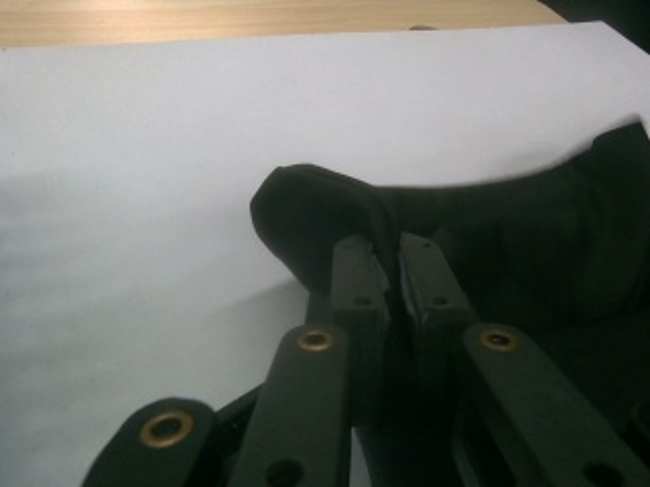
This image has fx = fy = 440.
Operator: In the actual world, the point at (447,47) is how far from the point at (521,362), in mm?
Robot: Roughly 379 mm.
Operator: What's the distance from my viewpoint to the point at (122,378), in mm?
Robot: It's roughly 164 mm from the lens.
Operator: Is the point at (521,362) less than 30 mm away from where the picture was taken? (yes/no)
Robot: No.
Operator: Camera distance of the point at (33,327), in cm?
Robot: Estimated at 16.8 cm.
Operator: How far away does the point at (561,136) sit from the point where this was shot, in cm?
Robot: 33.6 cm or so.
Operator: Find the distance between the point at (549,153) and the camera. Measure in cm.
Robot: Its depth is about 31.8 cm.
